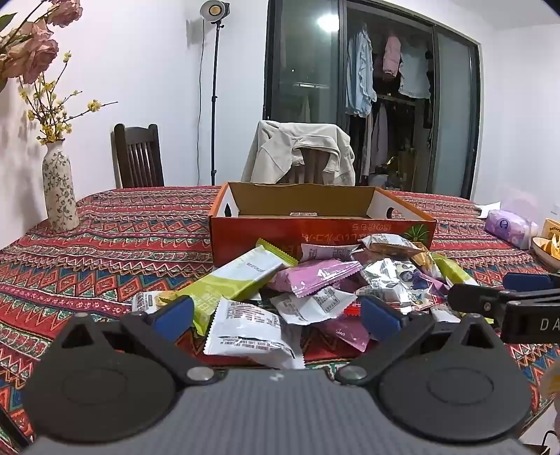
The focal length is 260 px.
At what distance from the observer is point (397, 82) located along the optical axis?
2574 mm

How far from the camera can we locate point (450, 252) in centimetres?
40.1

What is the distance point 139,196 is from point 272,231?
0.54 m

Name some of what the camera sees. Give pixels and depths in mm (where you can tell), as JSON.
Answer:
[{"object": "floral vase", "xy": [60, 193], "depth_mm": 384}, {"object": "open orange cardboard box", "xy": [322, 224], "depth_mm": 319}, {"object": "purple tissue pack", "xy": [511, 228]}, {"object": "bowl", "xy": [548, 249]}]

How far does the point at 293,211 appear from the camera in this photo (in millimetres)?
544

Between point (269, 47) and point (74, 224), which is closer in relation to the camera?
point (74, 224)

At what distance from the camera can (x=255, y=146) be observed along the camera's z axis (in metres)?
1.28

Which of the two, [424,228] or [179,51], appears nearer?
[424,228]

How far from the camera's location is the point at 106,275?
288 mm

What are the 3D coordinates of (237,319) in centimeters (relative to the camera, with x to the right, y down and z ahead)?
(-3.2, 6.8, 19.7)

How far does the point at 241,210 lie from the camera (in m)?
0.53

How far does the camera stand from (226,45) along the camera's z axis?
156.8cm

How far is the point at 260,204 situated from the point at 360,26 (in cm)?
277.5

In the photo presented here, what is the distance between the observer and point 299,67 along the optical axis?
188.4cm

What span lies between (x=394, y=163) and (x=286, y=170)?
10.325 ft

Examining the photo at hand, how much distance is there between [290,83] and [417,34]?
5.631 ft

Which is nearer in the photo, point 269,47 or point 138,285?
point 138,285

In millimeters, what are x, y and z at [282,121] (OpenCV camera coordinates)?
(39, -932, 2053)
